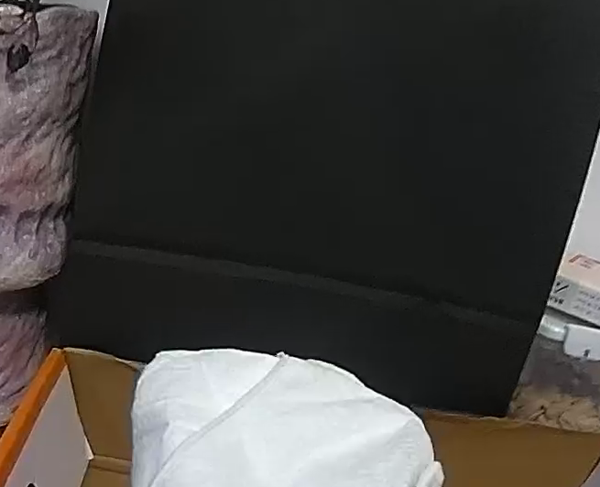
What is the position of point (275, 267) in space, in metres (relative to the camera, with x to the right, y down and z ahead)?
(-0.012, 0.012, 0.343)

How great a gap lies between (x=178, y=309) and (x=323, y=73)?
0.453 feet

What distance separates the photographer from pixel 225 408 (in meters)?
0.152

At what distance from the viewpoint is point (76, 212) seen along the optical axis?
326 mm

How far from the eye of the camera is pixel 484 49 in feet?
1.043

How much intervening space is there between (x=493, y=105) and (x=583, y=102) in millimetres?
48

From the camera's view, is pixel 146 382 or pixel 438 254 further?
pixel 438 254

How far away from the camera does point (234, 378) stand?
0.529 ft

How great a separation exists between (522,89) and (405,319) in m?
0.134

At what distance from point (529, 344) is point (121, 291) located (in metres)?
0.222

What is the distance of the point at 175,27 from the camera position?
307mm

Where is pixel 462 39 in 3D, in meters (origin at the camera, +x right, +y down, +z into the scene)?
(0.078, -0.101, 0.317)

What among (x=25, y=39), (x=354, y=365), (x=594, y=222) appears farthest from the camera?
(x=594, y=222)

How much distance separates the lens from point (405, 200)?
0.338m

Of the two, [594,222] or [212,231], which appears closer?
[212,231]

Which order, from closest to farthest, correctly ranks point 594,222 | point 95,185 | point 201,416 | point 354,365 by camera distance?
point 201,416 → point 95,185 → point 354,365 → point 594,222

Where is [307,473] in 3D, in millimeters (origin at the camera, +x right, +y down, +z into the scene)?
(2, 47, 135)

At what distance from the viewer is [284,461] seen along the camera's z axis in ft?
0.450

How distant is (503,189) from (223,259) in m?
0.146

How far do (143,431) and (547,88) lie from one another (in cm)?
26.5

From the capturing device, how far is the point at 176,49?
1.018 feet

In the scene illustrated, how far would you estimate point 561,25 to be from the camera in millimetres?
312

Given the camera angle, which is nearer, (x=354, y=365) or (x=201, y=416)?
(x=201, y=416)
